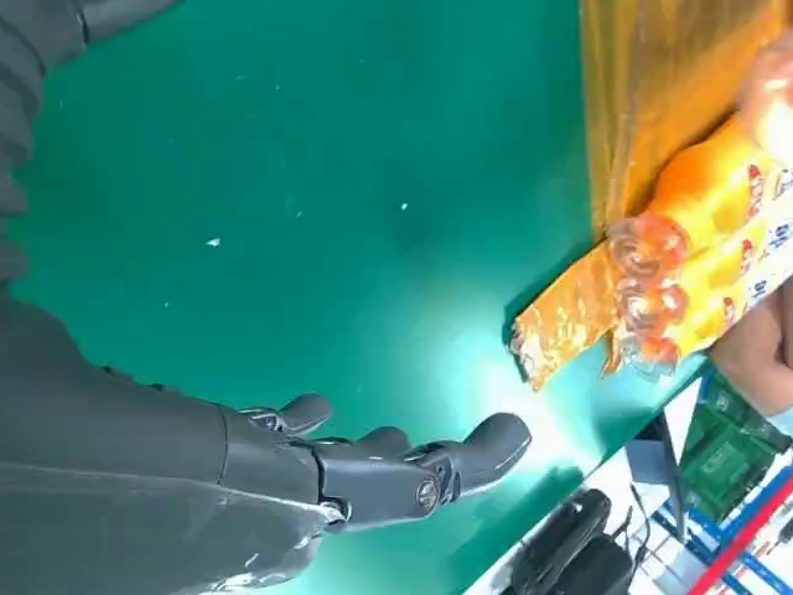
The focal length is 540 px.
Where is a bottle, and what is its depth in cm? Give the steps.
Pixel: (709, 192)
Endpoints: (662, 172), (719, 242)
Apparent size = sqrt((719 - 662)**2 + (242 - 172)**2) = 90 px
Actual size ~ 7.1 cm
Depth = focal length * actual size / apparent size = 540 * 7.1 / 90 = 42.6 cm
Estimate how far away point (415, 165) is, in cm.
29.9
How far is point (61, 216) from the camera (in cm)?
21.2
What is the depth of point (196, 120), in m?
0.22
